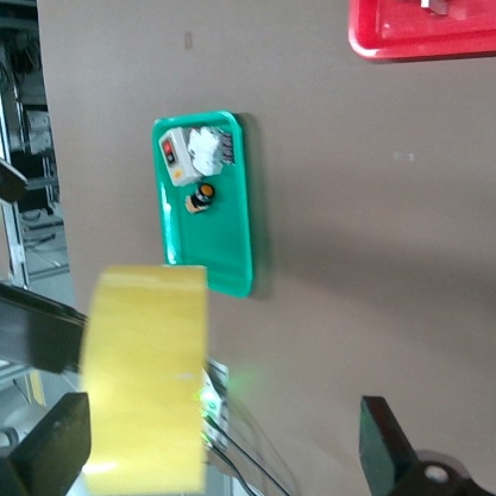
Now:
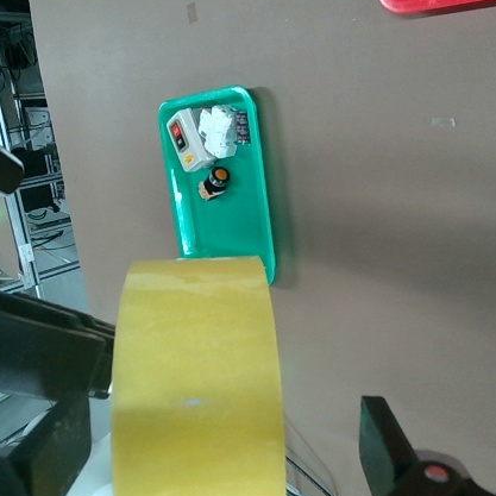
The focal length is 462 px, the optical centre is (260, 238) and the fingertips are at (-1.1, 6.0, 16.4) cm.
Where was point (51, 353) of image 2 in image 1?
[39, 334]
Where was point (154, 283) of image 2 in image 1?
[122, 287]
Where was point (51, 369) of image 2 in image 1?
[38, 346]
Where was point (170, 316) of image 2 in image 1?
[136, 315]
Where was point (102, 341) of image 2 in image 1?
[81, 327]
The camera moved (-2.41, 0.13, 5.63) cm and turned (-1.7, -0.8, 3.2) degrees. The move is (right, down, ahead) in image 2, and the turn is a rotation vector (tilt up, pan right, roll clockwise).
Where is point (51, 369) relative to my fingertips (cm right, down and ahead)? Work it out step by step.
Match in image 1: (38, 346)
Lens distortion: small
Without the rotation = (38, 346) rotated by (1.7, 0.8, -3.2) degrees = (53, 343)
Disparity in y = 343 - 369 = -26 px
Pixels from centre = 343 - 238 = 105 px
Depth = (focal length · move down - pixels from centre · move ahead) / disparity = (462 · 0.13 - 105 · 5.63) / (-26) = (60.06 - 591.15) / (-26) = -531.09 / (-26) = 20.4 cm
Right of the camera = (x - centre x) · depth / focal length = (51 - 260) · 20.4 / 462 = -9.2 cm
Down from the camera = (y - centre y) · depth / focal length = (369 - 238) · 20.4 / 462 = 5.8 cm
From the fingertips = (right, down, depth) - fingertips = (-9.2, 5.8, 20.4) - (-1.1, 6.0, 16.4) = (-8.1, -0.2, 4.0) cm
If I closed now, would that point be between the fingertips? no
